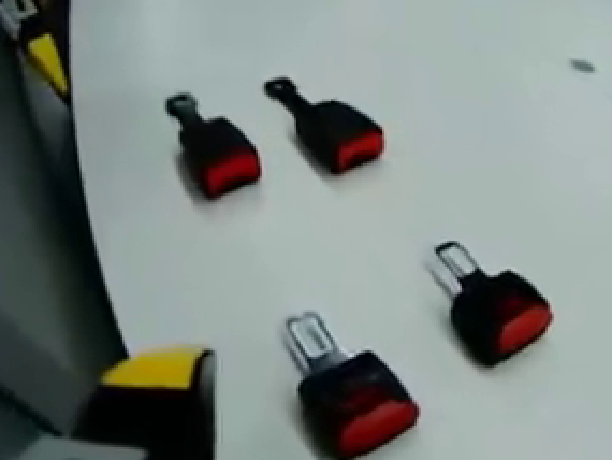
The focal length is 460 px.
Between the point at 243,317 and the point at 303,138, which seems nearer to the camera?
the point at 243,317

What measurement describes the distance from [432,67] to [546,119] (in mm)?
146

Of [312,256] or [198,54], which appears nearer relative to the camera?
[312,256]

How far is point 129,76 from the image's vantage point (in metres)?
0.47

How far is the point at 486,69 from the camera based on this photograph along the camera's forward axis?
0.48 m

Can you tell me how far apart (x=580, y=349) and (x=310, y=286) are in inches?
7.17

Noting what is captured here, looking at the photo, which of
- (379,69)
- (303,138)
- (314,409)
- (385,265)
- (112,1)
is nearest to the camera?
(314,409)

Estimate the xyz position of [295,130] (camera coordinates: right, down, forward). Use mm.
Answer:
(-11, -88, 399)

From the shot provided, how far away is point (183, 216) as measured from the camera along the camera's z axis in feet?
1.09

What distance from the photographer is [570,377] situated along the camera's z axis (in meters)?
0.24

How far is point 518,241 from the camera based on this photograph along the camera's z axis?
312 millimetres

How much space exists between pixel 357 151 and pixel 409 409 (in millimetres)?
204

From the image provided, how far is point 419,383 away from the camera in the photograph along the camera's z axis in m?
0.25

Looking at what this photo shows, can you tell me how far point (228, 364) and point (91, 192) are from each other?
19.1 cm

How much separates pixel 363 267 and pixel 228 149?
131 mm

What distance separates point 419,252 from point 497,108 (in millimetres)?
221

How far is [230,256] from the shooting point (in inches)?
12.17

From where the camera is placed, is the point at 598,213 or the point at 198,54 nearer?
the point at 598,213

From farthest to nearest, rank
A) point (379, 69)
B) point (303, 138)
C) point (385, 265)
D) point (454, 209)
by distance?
1. point (379, 69)
2. point (303, 138)
3. point (454, 209)
4. point (385, 265)

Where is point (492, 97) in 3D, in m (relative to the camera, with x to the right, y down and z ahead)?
(0.199, -0.141, 0.442)

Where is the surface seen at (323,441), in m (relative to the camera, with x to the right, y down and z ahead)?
(0.004, 0.115, 0.228)

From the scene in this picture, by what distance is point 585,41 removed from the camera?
57.4 centimetres

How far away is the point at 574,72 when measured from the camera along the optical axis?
0.50m
